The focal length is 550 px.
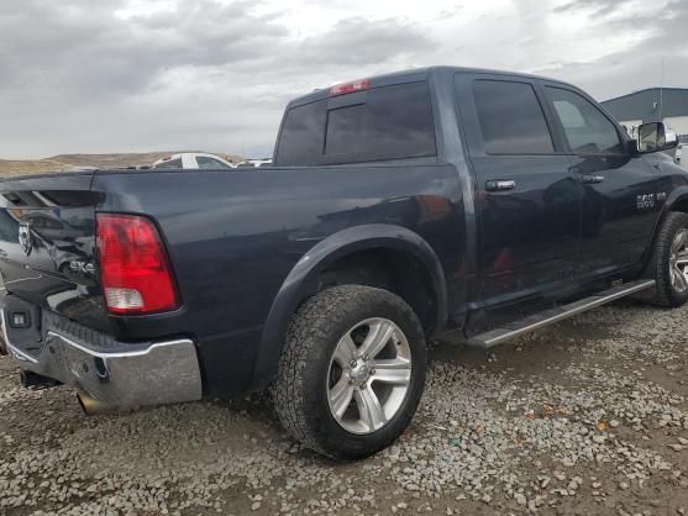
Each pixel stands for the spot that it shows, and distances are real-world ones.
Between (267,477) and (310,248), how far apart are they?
3.53ft

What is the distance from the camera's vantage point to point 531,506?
2194mm

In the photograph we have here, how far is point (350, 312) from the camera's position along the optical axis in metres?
2.42

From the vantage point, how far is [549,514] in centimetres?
215

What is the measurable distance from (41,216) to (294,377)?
127cm

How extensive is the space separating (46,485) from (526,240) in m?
2.78

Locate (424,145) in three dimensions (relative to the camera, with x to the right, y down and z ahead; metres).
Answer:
(0.45, -0.63, 3.08)

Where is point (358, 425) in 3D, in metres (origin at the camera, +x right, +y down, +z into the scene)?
(0.07, 0.78, 2.56)

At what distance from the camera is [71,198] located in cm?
213

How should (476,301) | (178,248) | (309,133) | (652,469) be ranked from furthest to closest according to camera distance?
(309,133) > (476,301) > (652,469) > (178,248)

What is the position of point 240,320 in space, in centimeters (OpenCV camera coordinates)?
(-41, 25, 219)

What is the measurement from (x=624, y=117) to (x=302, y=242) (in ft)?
134

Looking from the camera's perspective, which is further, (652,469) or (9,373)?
(9,373)

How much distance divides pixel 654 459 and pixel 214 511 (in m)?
1.95

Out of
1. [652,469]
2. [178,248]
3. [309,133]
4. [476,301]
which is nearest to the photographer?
[178,248]

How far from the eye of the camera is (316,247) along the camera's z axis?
7.79ft

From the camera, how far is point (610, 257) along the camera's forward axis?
13.0ft

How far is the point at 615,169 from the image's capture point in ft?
13.1

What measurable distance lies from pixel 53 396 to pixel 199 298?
7.05ft

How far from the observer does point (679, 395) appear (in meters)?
3.07

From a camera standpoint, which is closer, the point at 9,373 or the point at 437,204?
the point at 437,204

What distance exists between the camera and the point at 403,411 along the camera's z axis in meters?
2.65

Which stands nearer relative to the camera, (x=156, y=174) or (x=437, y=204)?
(x=156, y=174)
